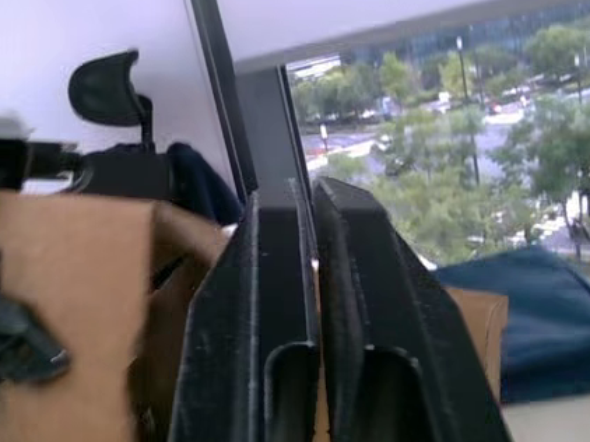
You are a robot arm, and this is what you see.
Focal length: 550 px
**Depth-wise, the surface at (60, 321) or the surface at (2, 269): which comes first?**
The surface at (60, 321), it seems.

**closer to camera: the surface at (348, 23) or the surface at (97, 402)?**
Should be the surface at (97, 402).

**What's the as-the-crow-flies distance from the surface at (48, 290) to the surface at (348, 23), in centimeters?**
Just about 95.1 cm.

